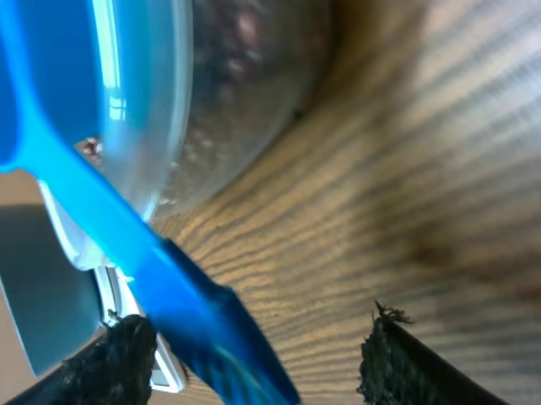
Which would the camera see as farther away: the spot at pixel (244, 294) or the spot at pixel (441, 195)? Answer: The spot at pixel (244, 294).
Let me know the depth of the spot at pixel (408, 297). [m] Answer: 0.117 m.
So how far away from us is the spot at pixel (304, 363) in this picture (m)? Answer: 0.170 m.
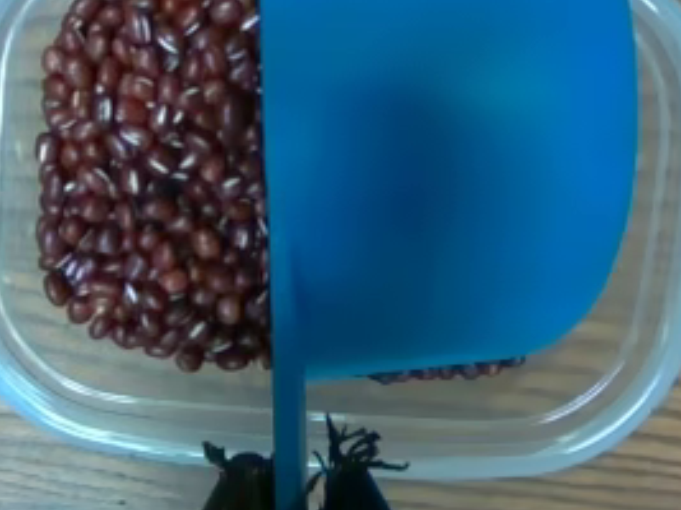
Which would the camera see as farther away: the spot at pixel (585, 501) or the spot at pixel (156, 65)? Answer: The spot at pixel (585, 501).
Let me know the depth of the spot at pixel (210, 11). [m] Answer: 0.181 m.
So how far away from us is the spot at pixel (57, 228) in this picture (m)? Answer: 0.191 m.
